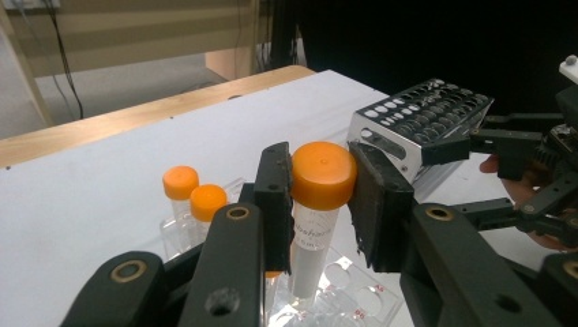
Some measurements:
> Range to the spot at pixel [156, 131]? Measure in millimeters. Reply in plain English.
The spot at pixel [156, 131] lies at roughly 423 mm from the camera.
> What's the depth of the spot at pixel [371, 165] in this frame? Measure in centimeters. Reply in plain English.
The depth of the spot at pixel [371, 165] is 8.9 cm.
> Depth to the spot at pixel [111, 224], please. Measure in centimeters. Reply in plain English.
The distance between the lens and the spot at pixel [111, 224] is 29.0 cm.
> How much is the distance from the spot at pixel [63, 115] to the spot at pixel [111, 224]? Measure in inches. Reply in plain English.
The Euclidean distance from the spot at pixel [63, 115] to the spot at pixel [111, 224] measures 61.9 in.
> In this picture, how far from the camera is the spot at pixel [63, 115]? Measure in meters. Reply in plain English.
Along the camera's viewing axis, the spot at pixel [63, 115] is 1.489 m out.
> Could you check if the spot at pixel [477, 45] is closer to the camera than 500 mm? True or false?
False.
